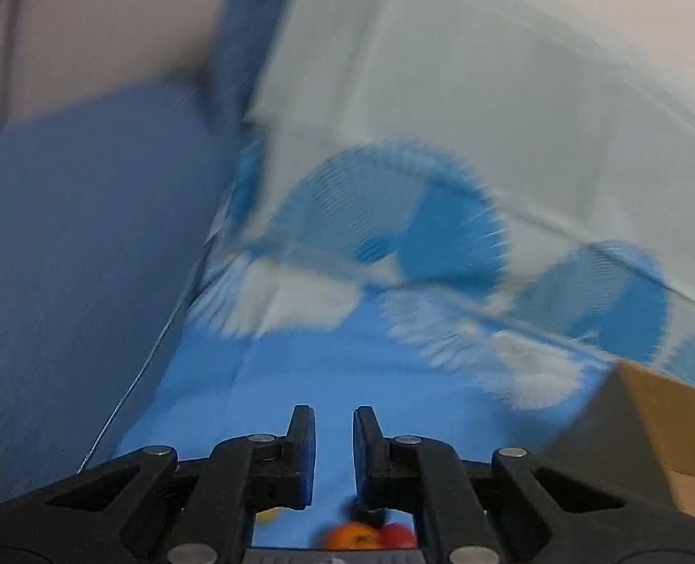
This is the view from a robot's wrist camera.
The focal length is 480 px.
Query: Need depth of the orange fruit @ (350, 536) from the camera. Use centimetres.
Result: approx. 27.0cm
Query: How far is the orange fruit @ (350, 536) away from the spot at pixel (647, 207)? Use centimetres.
Result: approx. 53.6cm
Query: Okay, the blue patterned cloth @ (286, 374) versus the red fruit @ (399, 535): which one's closer to the camera?
Result: the red fruit
Query: Q: distance between the blue patterned cloth @ (286, 374) and the red fruit @ (399, 535)? Use centimetres.
Result: approx. 17.2cm
Query: Tell me the distance from the viewpoint to the spot at pixel (197, 252). Use centimetres.
Result: approx. 42.9cm
Query: How far is the spot at pixel (647, 207) from me, looking through this camera? Use centimetres.
Result: approx. 53.3cm
